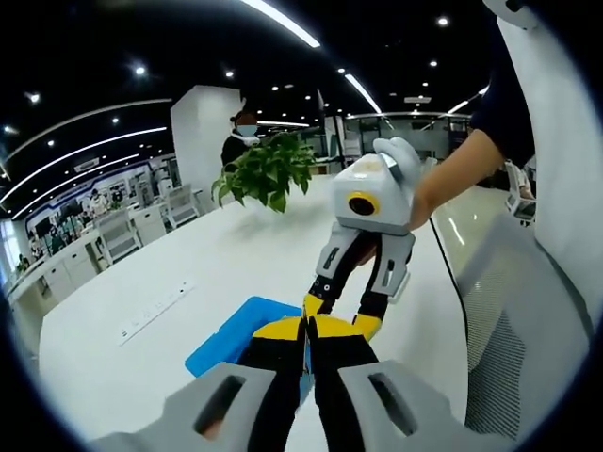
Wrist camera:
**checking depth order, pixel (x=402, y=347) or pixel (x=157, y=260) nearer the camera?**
Pixel (x=402, y=347)

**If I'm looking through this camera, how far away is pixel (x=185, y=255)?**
Approx. 60.1cm

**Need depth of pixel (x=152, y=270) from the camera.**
Approx. 51.4cm

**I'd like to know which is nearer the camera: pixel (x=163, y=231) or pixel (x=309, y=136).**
Pixel (x=163, y=231)

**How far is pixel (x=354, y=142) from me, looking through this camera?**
Approx. 553.7cm

